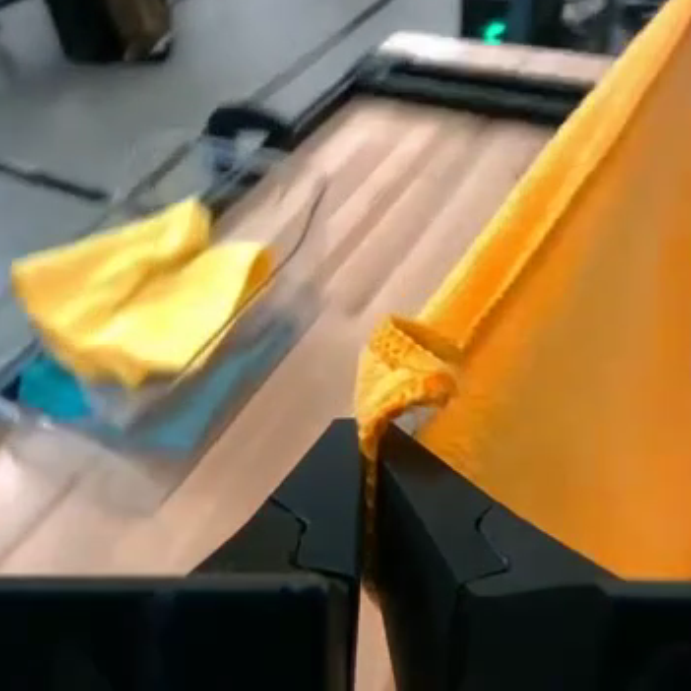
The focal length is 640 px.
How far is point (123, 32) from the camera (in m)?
2.99
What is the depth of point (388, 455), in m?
0.09
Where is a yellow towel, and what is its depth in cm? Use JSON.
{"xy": [134, 294], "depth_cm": 46.1}
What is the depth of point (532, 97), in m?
0.67
